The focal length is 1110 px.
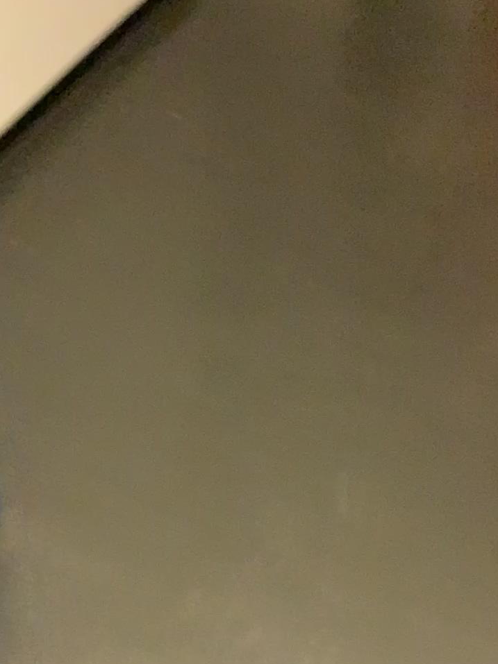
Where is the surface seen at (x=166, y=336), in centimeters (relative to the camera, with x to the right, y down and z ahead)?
(-15, 1, 206)

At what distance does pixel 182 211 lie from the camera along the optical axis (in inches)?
93.9

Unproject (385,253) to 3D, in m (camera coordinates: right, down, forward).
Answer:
(0.28, -0.16, 2.32)

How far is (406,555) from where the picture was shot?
5.55 ft

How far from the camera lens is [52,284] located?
7.10 feet

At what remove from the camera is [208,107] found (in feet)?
8.99

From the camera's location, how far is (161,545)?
1678 millimetres

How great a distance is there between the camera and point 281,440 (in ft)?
6.13

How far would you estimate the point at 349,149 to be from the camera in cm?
262

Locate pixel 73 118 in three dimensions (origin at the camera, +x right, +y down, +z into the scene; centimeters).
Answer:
(-41, -50, 267)

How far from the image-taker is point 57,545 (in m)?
1.67

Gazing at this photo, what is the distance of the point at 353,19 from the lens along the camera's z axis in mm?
3167
